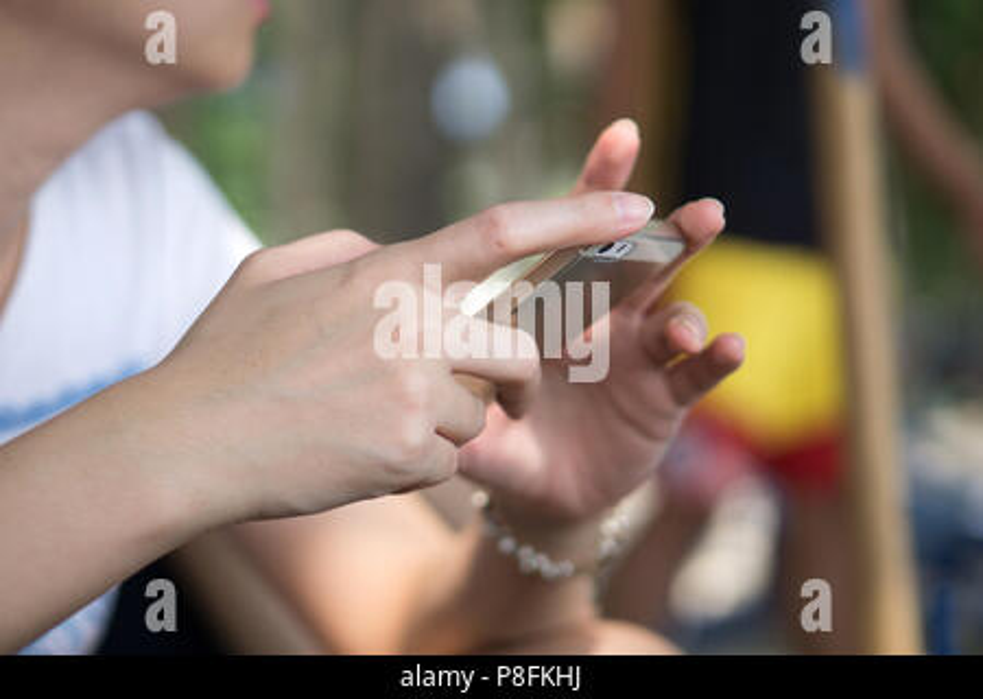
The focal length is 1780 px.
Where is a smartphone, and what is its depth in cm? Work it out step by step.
Pixel: (582, 269)
Edge pixels: (462, 302), (684, 243)
Span in the image = sqrt((684 - 462)^2 + (302 - 243)^2) = 230 px
Real span: about 8.4 cm
Depth = focal length * real span / span in the image = 1780 * 8.4 / 230 = 65.0 cm
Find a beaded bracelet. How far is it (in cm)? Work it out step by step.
Pixel: (542, 558)
Edge pixels: (486, 534), (617, 553)
Span in the image = sqrt((617 - 486)^2 + (553 - 534)^2) = 132 px
Real span: about 5.6 cm
Depth = focal length * real span / span in the image = 1780 * 5.6 / 132 = 75.5 cm
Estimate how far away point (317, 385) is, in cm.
58.4
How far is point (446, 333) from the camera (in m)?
0.596
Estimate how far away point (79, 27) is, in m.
0.715
